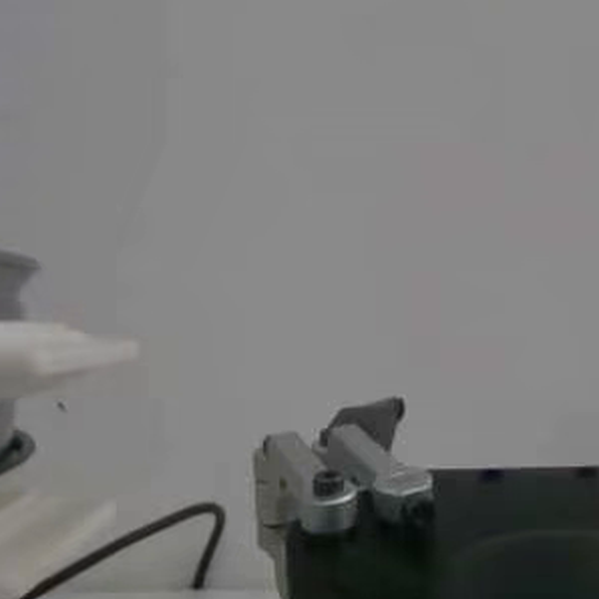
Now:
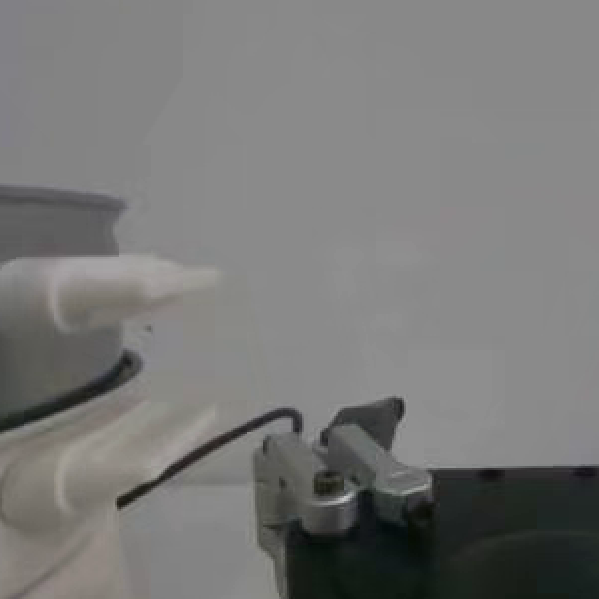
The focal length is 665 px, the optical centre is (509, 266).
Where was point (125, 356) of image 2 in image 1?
[15, 439]
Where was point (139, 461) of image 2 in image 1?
[5, 574]
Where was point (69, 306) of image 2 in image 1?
out of view
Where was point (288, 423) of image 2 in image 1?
[210, 519]
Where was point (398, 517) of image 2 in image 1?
on the gripper
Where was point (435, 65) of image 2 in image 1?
[397, 146]
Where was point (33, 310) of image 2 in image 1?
out of view
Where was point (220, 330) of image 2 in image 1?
[143, 413]
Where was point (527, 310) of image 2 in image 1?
[480, 402]
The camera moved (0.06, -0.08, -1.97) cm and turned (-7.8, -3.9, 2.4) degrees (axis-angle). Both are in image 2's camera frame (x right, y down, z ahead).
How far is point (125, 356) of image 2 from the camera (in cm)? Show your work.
Match in image 1: (15, 439)
Lens distortion: too large to triangulate
Depth by eye ≈ 28.4 cm
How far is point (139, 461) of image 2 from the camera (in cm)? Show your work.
Match in image 1: (5, 574)
Lens distortion: too large to triangulate
Depth by eye ≈ 21.3 cm
